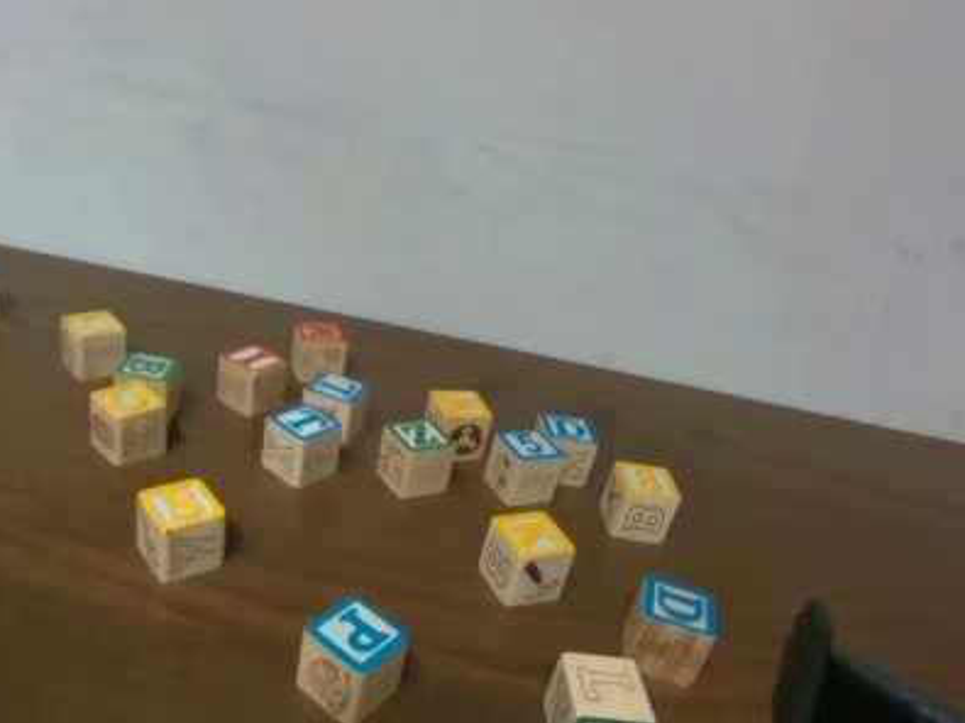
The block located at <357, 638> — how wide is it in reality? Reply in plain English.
Edge to edge, the block located at <357, 638> spans 4.2 centimeters.

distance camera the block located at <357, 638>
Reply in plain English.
The estimated depth of the block located at <357, 638> from the camera is 29.7 centimeters.

